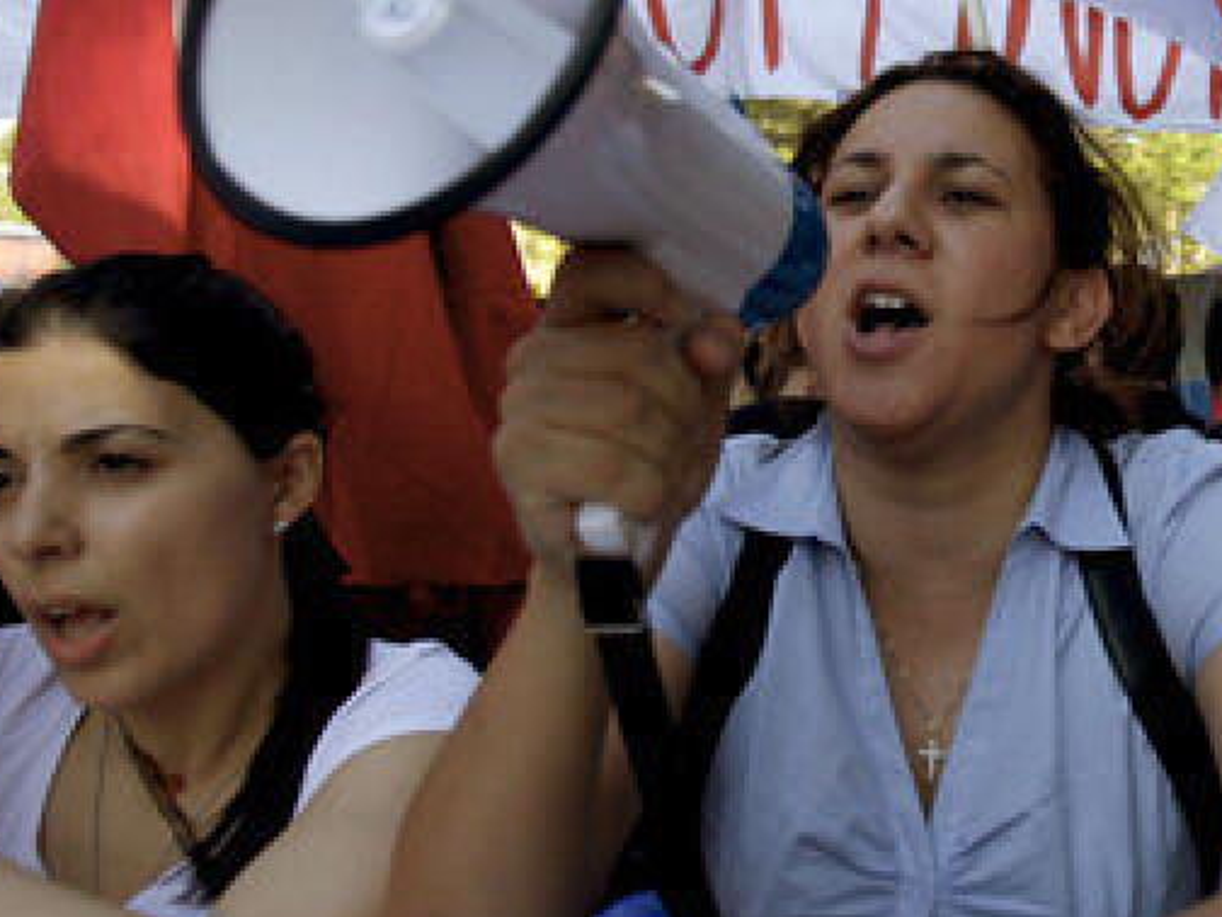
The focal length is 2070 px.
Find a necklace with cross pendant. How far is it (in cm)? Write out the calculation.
Pixel: (924, 716)
Edges: (876, 627), (932, 801)
Size in the image = sqrt((932 - 876)**2 + (801 - 627)**2) = 183 px
True size ~ 10.8 cm
Distance = focal length * true size / size in the image = 2070 * 10.8 / 183 = 122.2 cm
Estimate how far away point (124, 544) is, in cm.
122.4
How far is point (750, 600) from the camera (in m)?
1.226
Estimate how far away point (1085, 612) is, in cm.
120.5
